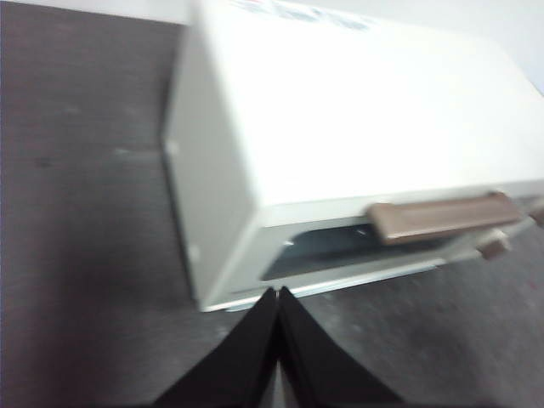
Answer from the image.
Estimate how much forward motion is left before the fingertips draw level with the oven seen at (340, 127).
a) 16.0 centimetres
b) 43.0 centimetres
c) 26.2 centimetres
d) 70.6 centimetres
a
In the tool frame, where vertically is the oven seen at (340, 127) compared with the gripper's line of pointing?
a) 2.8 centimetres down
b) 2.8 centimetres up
b
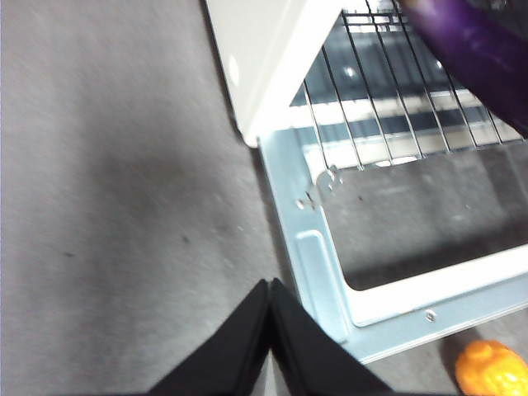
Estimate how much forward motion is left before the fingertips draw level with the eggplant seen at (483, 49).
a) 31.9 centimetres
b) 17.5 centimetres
b
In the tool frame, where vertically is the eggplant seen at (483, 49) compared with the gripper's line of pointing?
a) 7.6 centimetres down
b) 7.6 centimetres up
b
